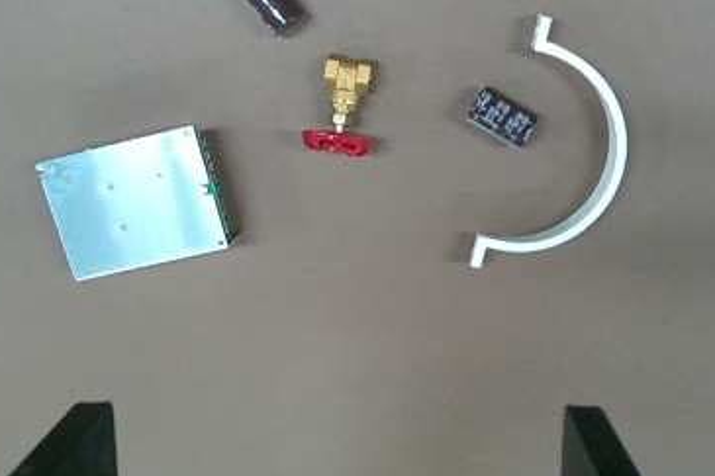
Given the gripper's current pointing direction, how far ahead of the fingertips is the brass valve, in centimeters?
41.3 cm
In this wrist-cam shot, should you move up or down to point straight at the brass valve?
Up
